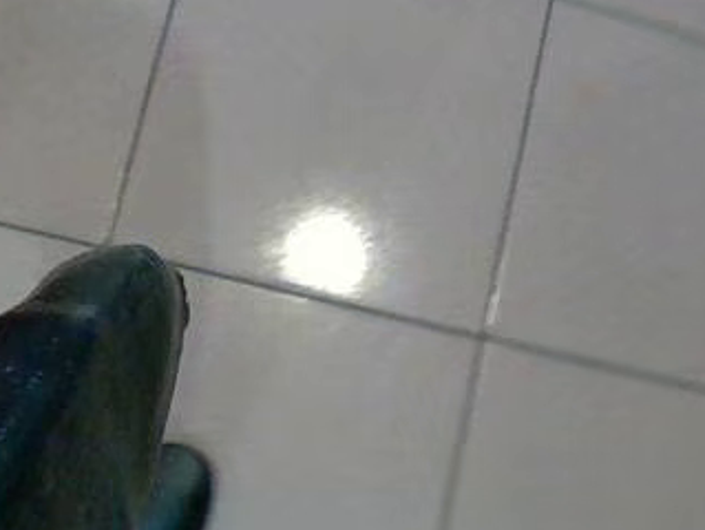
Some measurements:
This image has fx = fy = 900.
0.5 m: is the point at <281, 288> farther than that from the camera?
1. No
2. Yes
2.
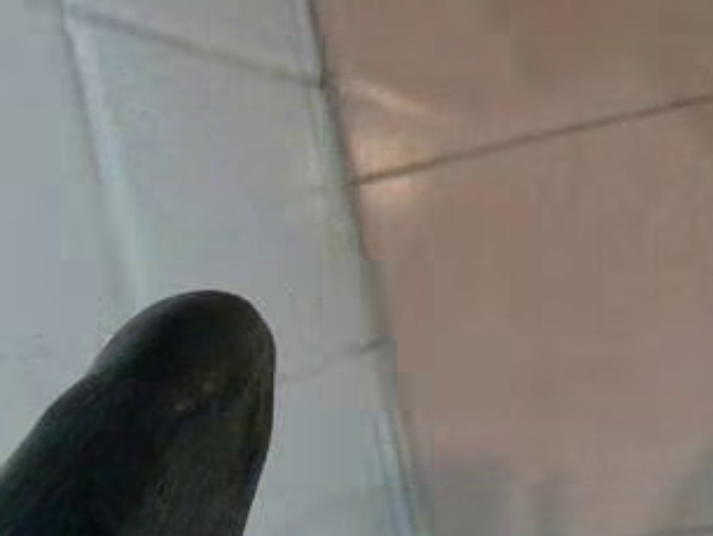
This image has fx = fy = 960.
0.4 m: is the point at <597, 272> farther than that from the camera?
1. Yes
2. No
1.
